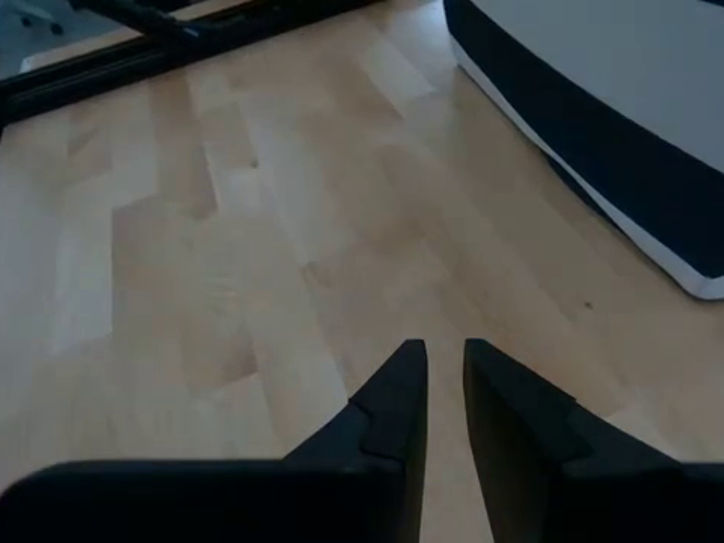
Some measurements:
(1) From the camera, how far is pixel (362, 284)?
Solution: Around 12.9 inches.
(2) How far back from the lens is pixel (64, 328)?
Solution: Estimated at 14.1 inches.
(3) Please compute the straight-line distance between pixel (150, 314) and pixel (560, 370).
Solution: That's roughly 10.7 inches.
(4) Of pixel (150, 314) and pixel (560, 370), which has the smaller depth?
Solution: Pretty sure it's pixel (560, 370).
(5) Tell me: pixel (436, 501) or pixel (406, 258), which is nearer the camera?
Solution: Looks like pixel (436, 501).
